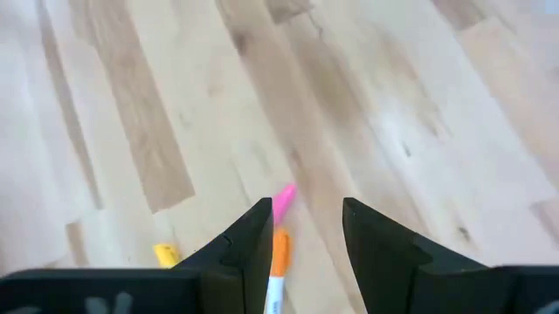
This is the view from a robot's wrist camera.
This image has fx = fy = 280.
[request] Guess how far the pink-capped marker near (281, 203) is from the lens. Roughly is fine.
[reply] 0.23 m
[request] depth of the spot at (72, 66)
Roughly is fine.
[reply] 0.30 m
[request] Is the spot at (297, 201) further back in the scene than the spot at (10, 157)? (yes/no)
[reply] no
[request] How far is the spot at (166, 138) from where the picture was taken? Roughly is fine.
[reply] 0.27 m
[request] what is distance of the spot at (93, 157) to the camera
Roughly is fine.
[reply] 0.28 m
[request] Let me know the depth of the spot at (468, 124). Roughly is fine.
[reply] 0.23 m
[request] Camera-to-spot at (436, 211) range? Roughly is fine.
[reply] 0.22 m
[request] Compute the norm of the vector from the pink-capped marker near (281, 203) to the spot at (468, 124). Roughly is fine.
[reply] 0.17 m
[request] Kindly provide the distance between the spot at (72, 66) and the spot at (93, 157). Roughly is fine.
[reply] 0.11 m
